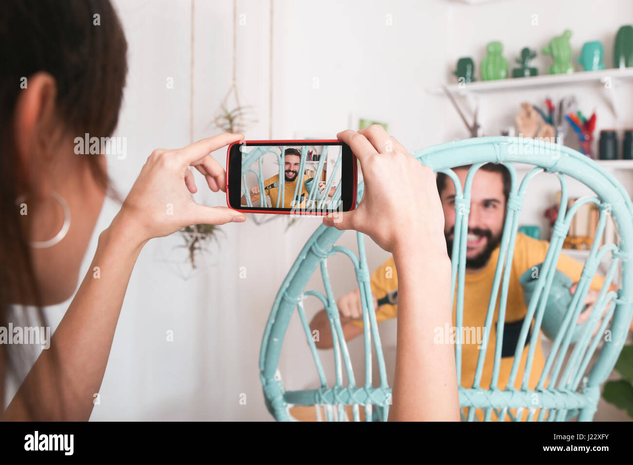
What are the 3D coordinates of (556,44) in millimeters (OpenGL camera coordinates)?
(1009, 788, -2072)

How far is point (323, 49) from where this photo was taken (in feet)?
5.49

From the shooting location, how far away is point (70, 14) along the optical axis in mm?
571

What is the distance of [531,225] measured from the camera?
7.30ft

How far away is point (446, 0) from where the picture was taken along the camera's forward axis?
2.42 meters

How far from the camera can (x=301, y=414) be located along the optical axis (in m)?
1.44

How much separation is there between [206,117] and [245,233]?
1.20ft

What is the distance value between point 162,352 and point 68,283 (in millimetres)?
388

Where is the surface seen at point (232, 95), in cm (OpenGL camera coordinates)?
(-25, 40, -145)

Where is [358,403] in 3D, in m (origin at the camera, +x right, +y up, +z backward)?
(0.06, -0.25, -0.73)

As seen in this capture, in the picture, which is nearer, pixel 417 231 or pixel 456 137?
pixel 417 231

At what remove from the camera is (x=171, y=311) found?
1.30 metres

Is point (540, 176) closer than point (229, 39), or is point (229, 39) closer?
point (229, 39)

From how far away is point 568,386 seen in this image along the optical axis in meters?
0.74

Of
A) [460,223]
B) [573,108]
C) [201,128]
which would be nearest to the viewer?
[460,223]

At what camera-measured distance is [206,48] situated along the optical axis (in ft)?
4.44

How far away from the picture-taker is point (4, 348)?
45 cm

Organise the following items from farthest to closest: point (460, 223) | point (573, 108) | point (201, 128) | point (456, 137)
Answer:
point (456, 137) > point (573, 108) > point (201, 128) > point (460, 223)

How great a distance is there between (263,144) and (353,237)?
122cm

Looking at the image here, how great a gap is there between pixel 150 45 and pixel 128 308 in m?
0.64

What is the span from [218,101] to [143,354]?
0.72 m

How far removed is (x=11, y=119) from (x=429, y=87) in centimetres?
213
